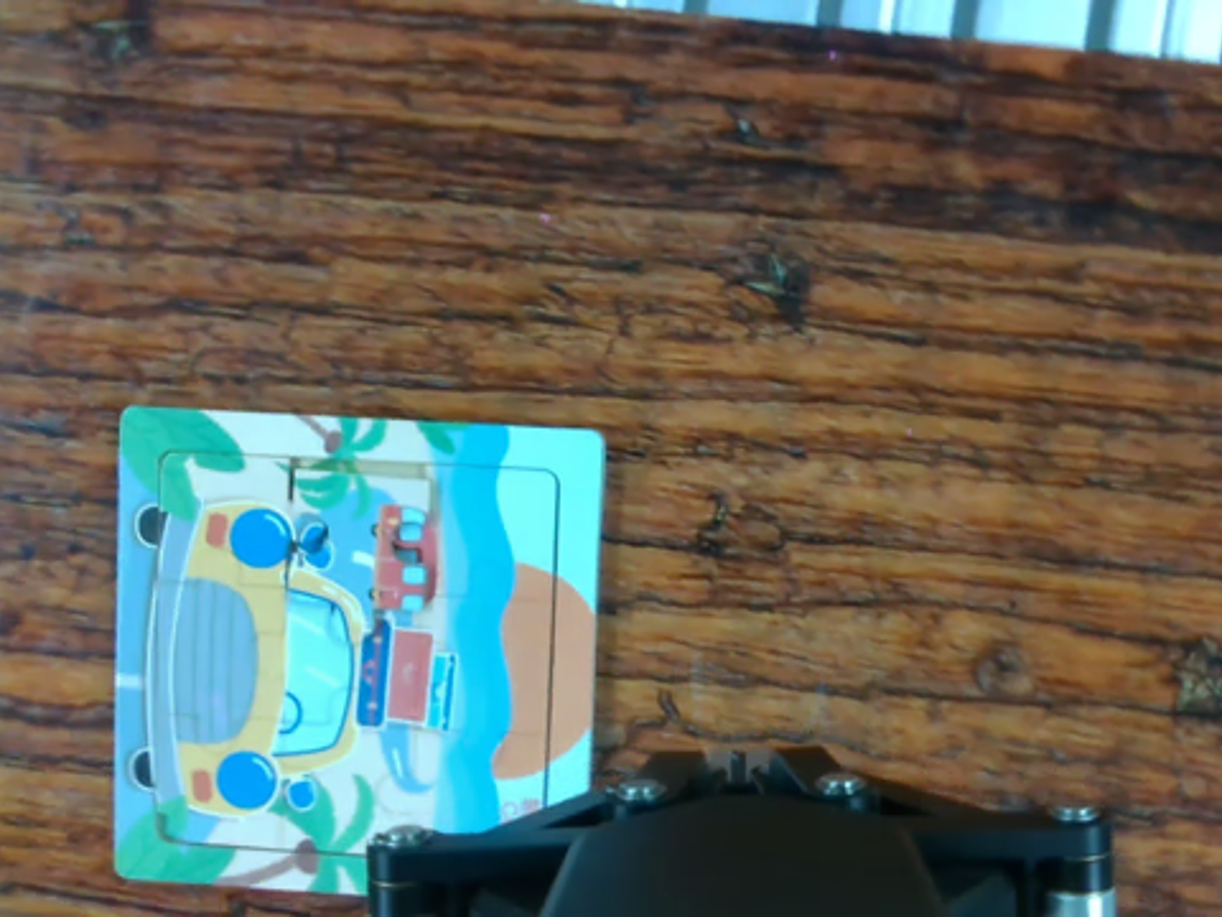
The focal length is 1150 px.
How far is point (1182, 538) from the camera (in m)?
0.349
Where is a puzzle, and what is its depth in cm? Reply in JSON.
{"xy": [357, 556], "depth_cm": 35.5}
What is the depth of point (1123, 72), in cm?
34.2
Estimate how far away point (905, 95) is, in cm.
34.5
